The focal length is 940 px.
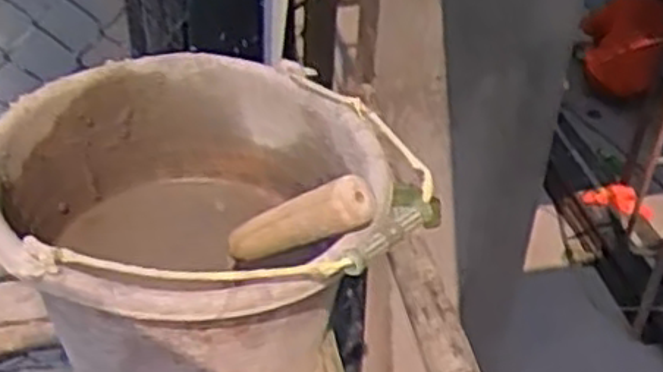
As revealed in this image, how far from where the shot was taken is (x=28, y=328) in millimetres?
789

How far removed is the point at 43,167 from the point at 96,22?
417 mm

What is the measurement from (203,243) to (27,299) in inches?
6.48

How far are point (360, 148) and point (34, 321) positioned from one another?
327 mm

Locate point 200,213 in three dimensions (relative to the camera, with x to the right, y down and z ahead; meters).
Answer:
(-0.110, 0.023, 0.789)

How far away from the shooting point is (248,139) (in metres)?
0.779

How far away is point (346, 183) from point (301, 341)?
0.468 feet

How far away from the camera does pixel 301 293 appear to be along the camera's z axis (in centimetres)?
56.1

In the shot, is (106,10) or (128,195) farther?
(106,10)

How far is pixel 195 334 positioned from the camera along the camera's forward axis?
1.914 feet

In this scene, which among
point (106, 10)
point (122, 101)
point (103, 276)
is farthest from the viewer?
point (106, 10)

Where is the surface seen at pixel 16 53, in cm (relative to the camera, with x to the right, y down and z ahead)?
(-36.5, -15.4, 111.1)

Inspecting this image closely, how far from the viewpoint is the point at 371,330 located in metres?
2.053

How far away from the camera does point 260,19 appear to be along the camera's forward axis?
1.132 meters

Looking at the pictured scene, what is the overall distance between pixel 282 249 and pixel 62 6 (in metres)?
0.592

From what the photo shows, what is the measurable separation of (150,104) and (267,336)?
0.257 meters

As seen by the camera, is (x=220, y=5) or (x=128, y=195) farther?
(x=220, y=5)

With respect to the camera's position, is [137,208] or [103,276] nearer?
[103,276]

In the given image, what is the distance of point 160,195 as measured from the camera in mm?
791

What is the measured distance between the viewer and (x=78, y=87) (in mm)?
750

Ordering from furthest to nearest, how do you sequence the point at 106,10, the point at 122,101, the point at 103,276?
1. the point at 106,10
2. the point at 122,101
3. the point at 103,276

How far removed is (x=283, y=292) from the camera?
55.3 cm

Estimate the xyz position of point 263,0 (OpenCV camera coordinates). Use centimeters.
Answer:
(-7.9, -21.6, 110.1)
